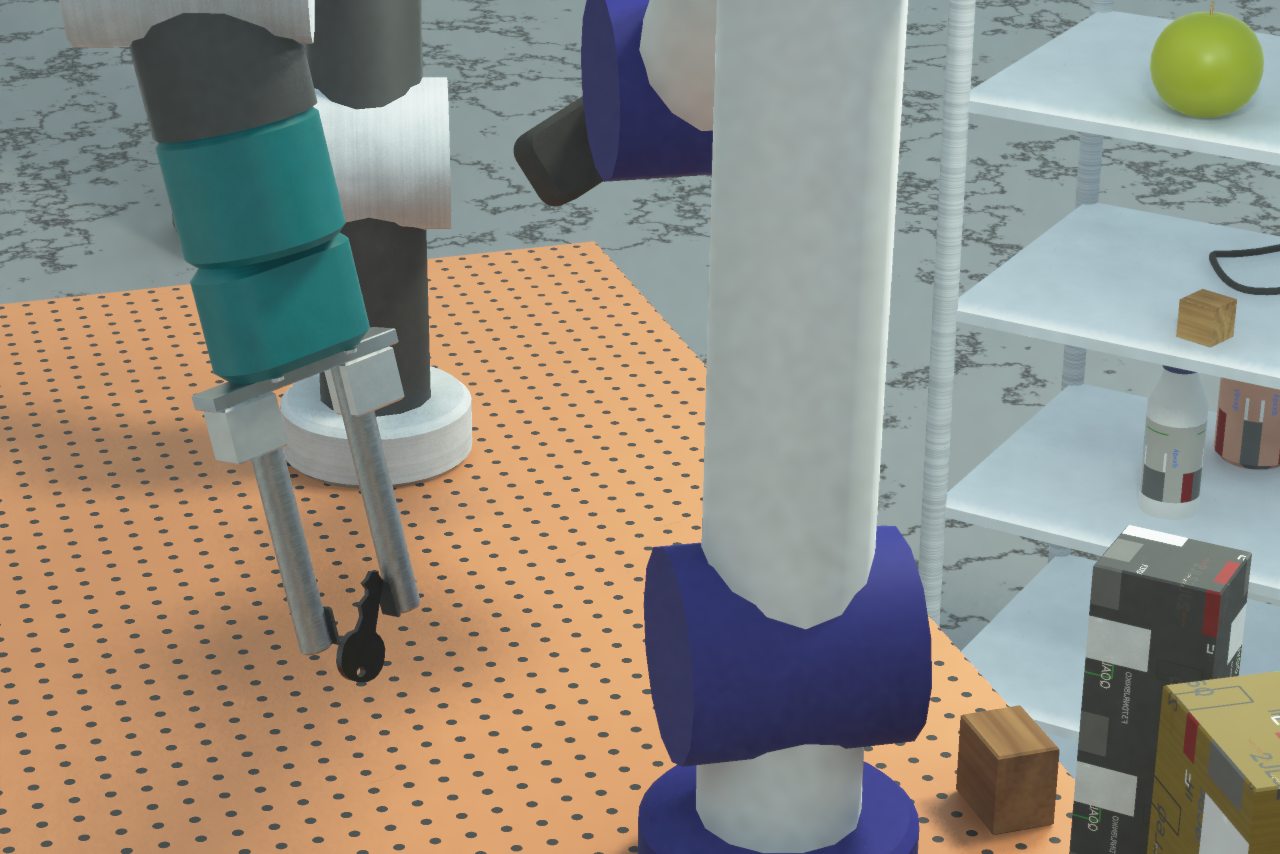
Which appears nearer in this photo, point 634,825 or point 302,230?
point 302,230

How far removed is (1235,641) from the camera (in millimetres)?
995

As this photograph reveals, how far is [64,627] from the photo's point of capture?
133.7 centimetres

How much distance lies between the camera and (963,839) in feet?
3.833

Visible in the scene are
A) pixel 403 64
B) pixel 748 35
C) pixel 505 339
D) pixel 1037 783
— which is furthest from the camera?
pixel 505 339

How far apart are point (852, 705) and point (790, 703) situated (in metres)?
0.026

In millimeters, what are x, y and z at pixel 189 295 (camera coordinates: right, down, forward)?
(-287, -84, 1743)

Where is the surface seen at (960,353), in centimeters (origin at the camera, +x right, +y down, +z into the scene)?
(40.8, -9.3, 347.9)

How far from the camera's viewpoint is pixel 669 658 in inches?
42.54

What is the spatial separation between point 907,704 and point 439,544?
415 mm

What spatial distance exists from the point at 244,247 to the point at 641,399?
62.2 cm

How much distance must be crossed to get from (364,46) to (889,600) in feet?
1.656

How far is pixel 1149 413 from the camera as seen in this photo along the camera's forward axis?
2.209m

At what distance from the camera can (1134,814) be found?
1010 millimetres

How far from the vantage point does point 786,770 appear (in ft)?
3.538

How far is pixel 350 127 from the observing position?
4.651 feet

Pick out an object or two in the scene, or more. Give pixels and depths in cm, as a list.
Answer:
- block (1007, 769): 115.8 cm

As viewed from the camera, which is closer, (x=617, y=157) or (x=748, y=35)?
(x=748, y=35)
